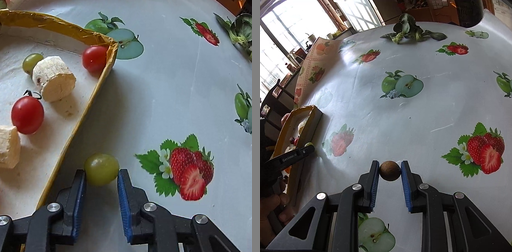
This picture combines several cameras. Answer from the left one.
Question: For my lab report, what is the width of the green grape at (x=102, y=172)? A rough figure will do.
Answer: approx. 1 in

